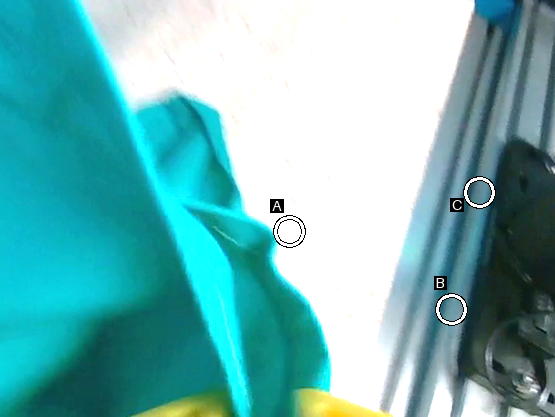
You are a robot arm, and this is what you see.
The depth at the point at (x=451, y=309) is twenty-nine centimetres.
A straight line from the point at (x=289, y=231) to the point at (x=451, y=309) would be eleven centimetres long.
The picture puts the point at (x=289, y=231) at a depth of twenty-seven centimetres.
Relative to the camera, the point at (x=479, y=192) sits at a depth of thirty-five centimetres.
